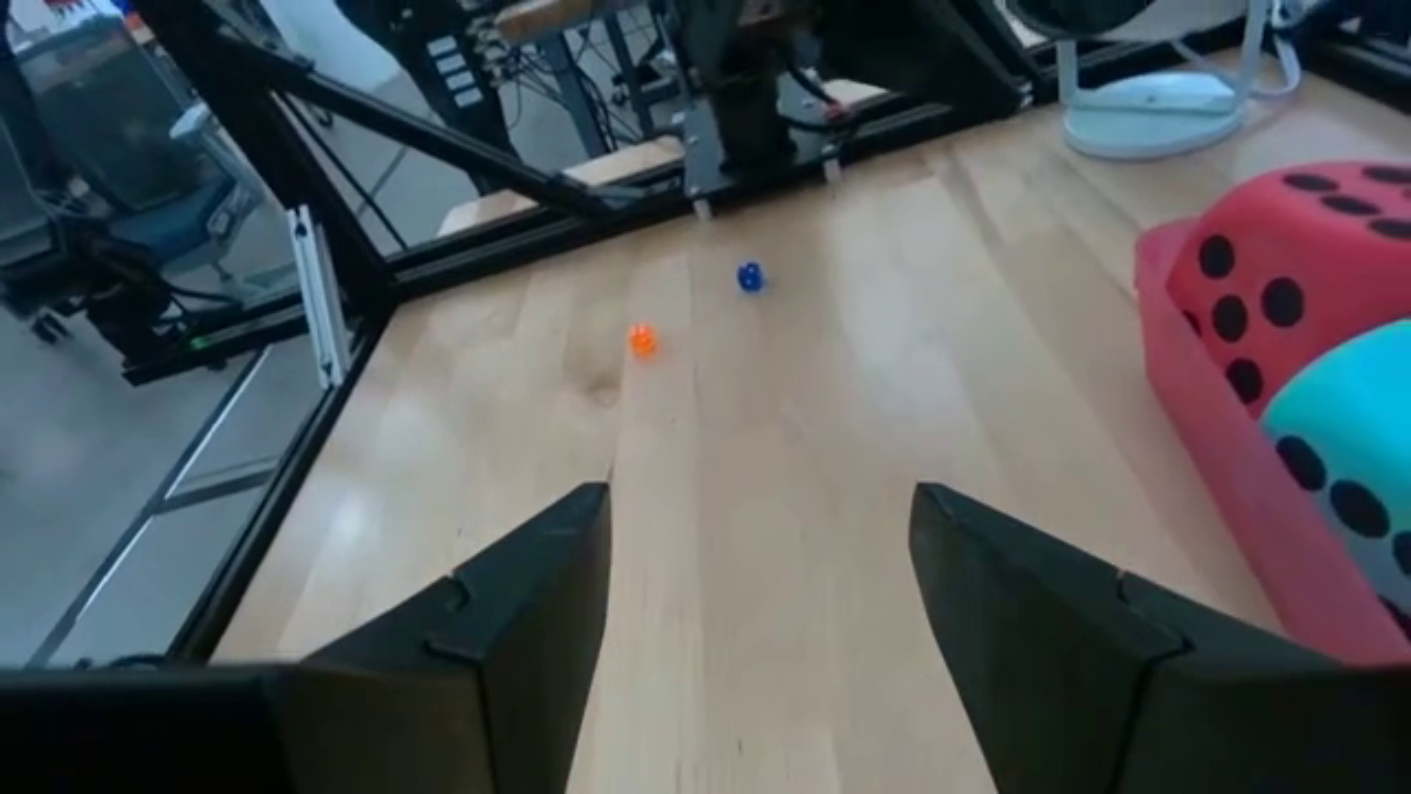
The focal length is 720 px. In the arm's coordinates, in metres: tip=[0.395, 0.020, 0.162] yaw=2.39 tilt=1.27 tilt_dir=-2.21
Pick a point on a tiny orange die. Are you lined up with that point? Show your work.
Tiny orange die: pixel (642, 342)
Going straight down, the gripper lands: below the picture
Error right in the picture ≈ -0.107 m
Error up in the picture ≈ 0.306 m
Picture right, in the arm's axes = (cos(yaw), sin(yaw)) = (cos(2.39), sin(2.39)) = (-0.731, 0.683)
Picture up, in the arm's axes = (-sin(yaw), cos(yaw)) = (-0.683, -0.731)
Move = error right × picture right + error up × picture up = -0.107 × (-0.731, 0.683) + 0.306 × (-0.683, -0.731) = (-0.131, -0.297) m
New position = tip + move = (0.395, 0.020) + (-0.131, -0.297) = (0.264, -0.277) m
Length of the move = √((-0.131)² + (-0.297)²) = 0.325 m
Lined up (within 0.02 m)? 0.325 ≥ 0.02, so no
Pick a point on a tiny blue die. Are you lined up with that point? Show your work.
Tiny blue die: pixel (750, 276)
Going straight down, the gripper lands: below the picture
Error right in the picture ≈ -0.032 m
Error up in the picture ≈ 0.344 m
Picture right, in the arm's axes = (cos(yaw), sin(yaw)) = (cos(2.39), sin(2.39)) = (-0.731, 0.683)
Picture up, in the arm's axes = (-sin(yaw), cos(yaw)) = (-0.683, -0.731)
Move = error right × picture right + error up × picture up = -0.032 × (-0.731, 0.683) + 0.344 × (-0.683, -0.731) = (-0.212, -0.273) m
New position = tip + move = (0.395, 0.020) + (-0.212, -0.273) = (0.183, -0.253) m
Length of the move = √((-0.212)² + (-0.273)²) = 0.346 m
Lined up (within 0.02 m)? 0.346 ≥ 0.02, so no
